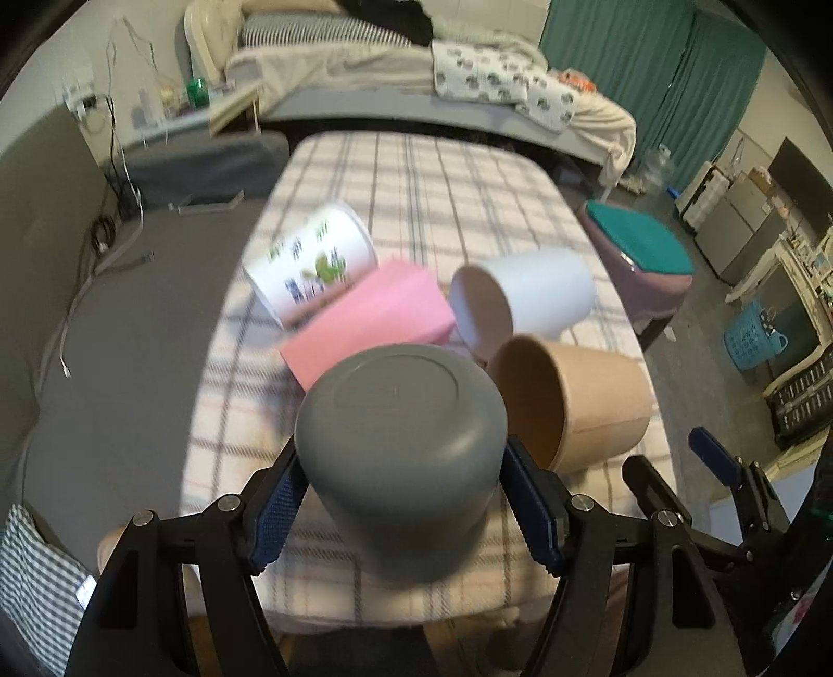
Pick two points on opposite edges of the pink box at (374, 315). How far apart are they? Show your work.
Physical span: about 9.8 cm
Opposite edges: (279, 350), (441, 292)
Apparent span = sqrt((441 - 279)^2 + (350 - 292)^2) = 172 px
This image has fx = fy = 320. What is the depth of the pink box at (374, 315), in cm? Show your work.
Depth = focal length * physical span / apparent span = 320 * 9.8 / 172 = 18.2 cm
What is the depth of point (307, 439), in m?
0.089
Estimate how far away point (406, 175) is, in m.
0.361
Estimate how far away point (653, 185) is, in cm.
178.4
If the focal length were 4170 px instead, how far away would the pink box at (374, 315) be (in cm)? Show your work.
Depth = focal length * physical span / apparent span = 4170 * 9.8 / 172 = 237.6 cm
